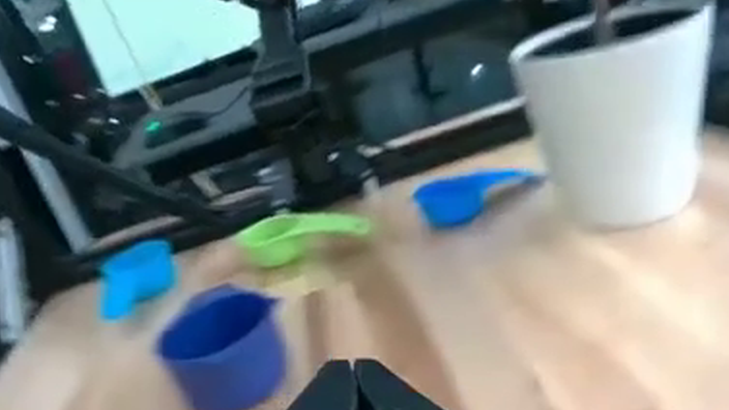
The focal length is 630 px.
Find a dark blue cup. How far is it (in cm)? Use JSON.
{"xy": [244, 364], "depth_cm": 39.5}
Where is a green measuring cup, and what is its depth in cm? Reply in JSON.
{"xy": [271, 240], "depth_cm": 61.2}
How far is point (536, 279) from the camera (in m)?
0.45
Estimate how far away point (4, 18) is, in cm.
333.7
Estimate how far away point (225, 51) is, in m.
3.06
